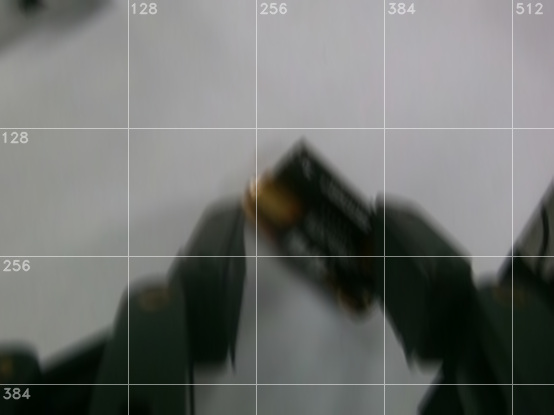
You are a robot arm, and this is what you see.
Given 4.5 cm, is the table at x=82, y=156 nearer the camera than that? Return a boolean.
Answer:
False
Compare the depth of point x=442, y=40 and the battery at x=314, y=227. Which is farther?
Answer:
point x=442, y=40
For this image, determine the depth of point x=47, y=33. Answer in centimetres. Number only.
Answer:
11.1
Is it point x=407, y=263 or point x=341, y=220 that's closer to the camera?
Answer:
point x=407, y=263
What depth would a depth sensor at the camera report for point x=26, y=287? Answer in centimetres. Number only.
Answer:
9.6
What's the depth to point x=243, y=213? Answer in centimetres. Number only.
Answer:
10.1
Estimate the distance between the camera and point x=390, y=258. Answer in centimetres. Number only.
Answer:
8.5
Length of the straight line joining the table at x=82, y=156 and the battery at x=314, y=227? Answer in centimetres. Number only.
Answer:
7.0
